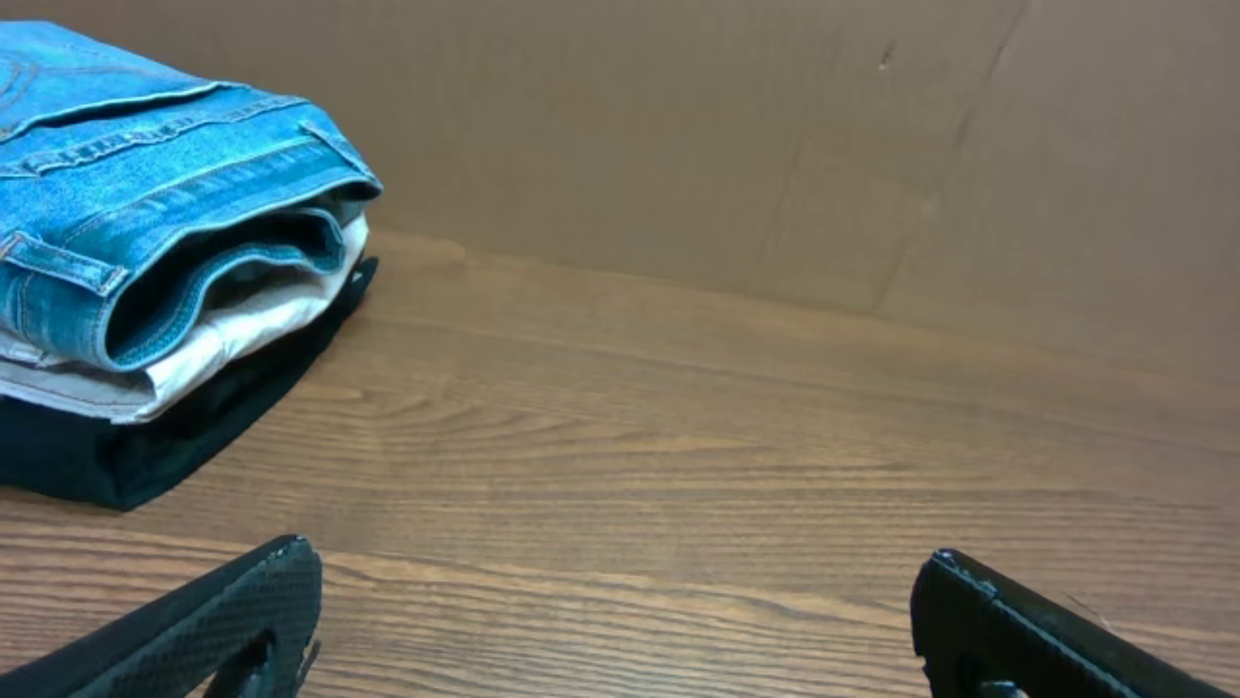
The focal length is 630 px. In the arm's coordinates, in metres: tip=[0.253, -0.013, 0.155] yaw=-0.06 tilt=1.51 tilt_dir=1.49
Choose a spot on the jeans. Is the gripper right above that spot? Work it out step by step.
Jeans: pixel (175, 171)
Where the gripper would land: below the image
Error right in the image ≈ -0.199 m
Error up in the image ≈ 0.223 m
Image right, in the arm's axes = (cos(yaw), sin(yaw)) = (cos(-0.06), sin(-0.06)) = (0.998, -0.060)
Image up, in the arm's axes = (-sin(yaw), cos(yaw)) = (0.060, 0.998)
Move = error right × image right + error up × image up = -0.199 × (0.998, -0.060) + 0.223 × (0.060, 0.998) = (-0.185, 0.234) m
Target = tip + move = (0.253, -0.013) + (-0.185, 0.234) = (0.068, 0.221) m
Distance to move = √((-0.185)² + 0.234²) = 0.298 m
Lined up (within 0.02 m)? 0.298 ≥ 0.02, so no
